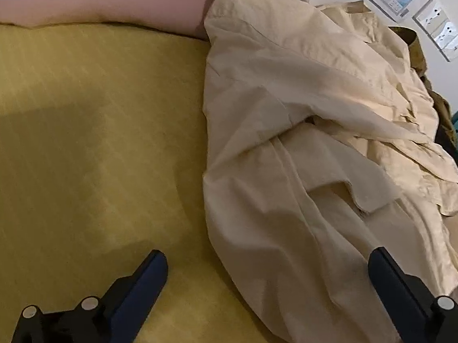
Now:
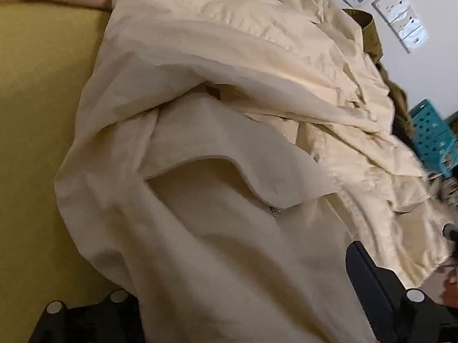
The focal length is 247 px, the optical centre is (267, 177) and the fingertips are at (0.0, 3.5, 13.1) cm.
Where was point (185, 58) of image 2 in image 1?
[300, 96]
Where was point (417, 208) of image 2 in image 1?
out of view
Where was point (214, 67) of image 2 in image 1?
[320, 104]
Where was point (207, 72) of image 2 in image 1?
[318, 109]
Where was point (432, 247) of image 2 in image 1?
out of view
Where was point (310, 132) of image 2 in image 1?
[378, 148]
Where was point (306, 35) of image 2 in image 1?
[366, 60]
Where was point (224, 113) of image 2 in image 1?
[329, 142]
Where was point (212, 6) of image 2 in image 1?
[291, 39]
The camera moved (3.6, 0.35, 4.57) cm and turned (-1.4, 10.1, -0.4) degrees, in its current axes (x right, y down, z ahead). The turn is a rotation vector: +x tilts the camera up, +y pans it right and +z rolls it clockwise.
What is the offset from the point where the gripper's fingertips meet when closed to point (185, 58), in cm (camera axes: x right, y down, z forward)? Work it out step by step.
Same point in image 1: (300, 96)
Lens distortion: too large to triangulate
Estimated depth ≈ 11.2 cm
Right of the camera ≈ -4.2 cm
Down from the camera ≈ -6.2 cm
From the fingertips = (right, down, depth) − fingertips = (-4.2, -6.2, 11.2) − (0.0, 3.5, 13.1) = (-4.2, -9.7, -1.9) cm
Between the fingers? no
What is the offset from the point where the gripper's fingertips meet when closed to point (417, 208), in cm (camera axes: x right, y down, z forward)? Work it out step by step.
Same point in image 1: out of view, so can't triangulate
Estimated depth ≈ 29.7 cm
Right of the camera ≈ 21.0 cm
Down from the camera ≈ 4.2 cm
From the fingertips = (right, down, depth) − fingertips = (21.0, 4.2, 29.7) − (0.0, 3.5, 13.1) = (21.0, 0.7, 16.6) cm
Between the fingers? no
